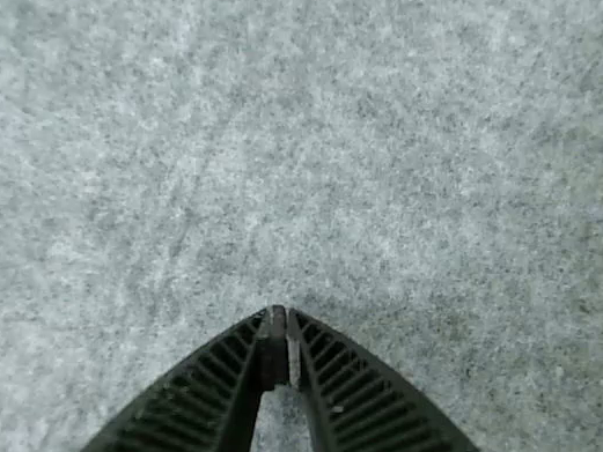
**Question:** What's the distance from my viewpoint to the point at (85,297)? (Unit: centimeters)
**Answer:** around 13 cm

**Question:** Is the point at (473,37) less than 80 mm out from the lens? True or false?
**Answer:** false

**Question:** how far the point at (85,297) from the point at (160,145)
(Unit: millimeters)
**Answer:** around 42 mm

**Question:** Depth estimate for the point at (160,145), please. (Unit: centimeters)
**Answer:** around 13 cm

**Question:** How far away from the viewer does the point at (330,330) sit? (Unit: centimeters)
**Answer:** around 11 cm

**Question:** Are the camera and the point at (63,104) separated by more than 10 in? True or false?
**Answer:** false

